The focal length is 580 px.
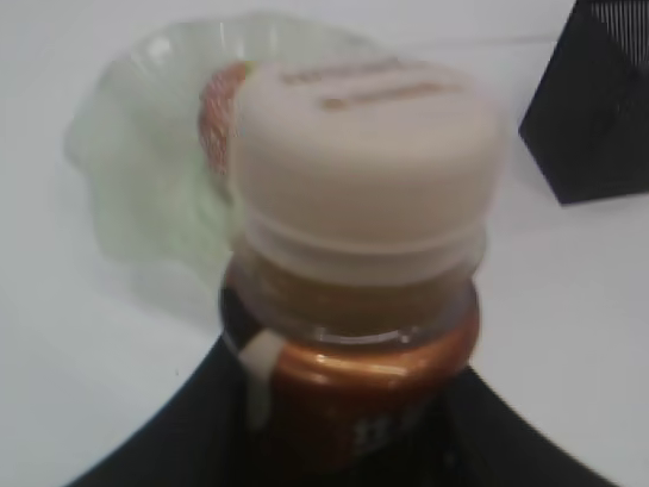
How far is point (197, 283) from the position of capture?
34.1 cm

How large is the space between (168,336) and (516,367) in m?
0.19

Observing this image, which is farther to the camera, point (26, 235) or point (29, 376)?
point (26, 235)

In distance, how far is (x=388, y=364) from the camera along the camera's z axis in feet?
0.29

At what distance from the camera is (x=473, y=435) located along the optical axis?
80mm

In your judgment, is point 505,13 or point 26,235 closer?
point 26,235

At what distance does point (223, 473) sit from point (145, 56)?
0.35 m

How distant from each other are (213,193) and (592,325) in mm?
241

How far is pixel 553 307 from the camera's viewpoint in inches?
13.76

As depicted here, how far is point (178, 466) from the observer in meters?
0.07

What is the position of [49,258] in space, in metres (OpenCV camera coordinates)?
(-0.160, 0.009, 0.343)

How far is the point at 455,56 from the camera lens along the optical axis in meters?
0.48

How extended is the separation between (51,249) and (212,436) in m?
0.30

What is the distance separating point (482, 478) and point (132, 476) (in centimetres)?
4.1

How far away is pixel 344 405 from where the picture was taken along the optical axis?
88 millimetres

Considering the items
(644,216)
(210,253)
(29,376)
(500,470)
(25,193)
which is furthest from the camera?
(644,216)

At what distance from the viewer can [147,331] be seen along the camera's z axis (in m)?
0.32

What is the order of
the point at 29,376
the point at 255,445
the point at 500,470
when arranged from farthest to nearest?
1. the point at 29,376
2. the point at 255,445
3. the point at 500,470

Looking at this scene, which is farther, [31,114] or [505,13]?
[505,13]

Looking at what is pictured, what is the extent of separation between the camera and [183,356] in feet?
1.04

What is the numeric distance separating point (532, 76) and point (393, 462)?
0.43 m

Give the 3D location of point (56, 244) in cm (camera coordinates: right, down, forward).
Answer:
(-15.8, 0.0, 34.9)

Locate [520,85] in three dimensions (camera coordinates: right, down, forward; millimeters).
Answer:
(156, -126, 462)
